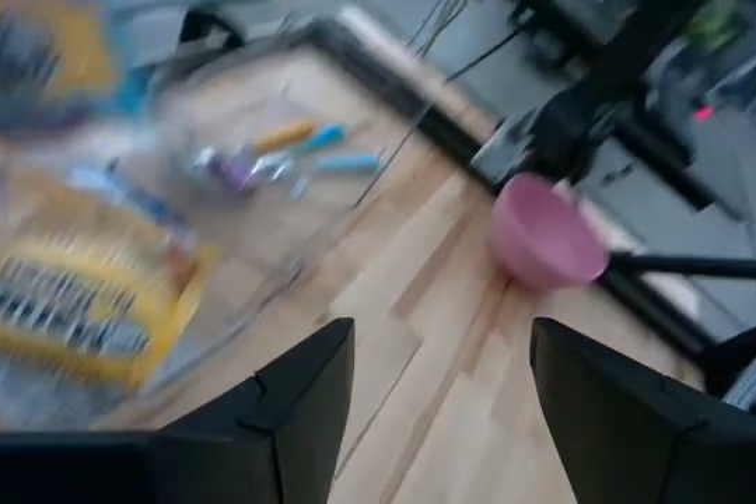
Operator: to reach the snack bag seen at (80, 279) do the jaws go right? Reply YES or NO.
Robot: NO.
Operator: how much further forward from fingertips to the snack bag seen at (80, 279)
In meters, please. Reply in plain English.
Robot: The axial distance from the jaws to the snack bag seen at (80, 279) is 0.103 meters.
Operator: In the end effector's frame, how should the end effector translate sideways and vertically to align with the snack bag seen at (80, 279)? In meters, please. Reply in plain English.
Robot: The in-plane displacement from the gripper axis to the snack bag seen at (80, 279) amounts to 0.168 meters left and 0.029 meters down.
